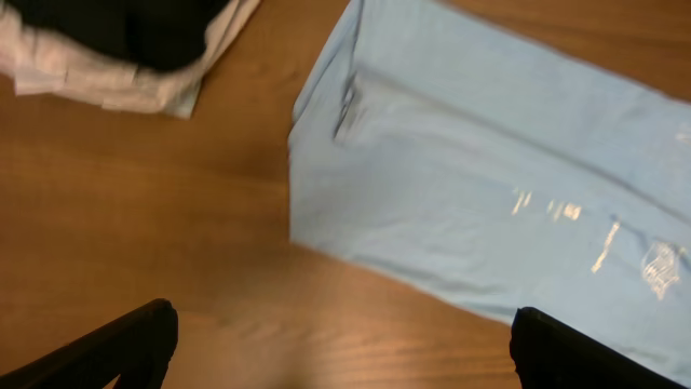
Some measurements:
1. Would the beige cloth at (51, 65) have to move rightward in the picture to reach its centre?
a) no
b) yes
b
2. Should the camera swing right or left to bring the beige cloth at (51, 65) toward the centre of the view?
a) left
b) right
a
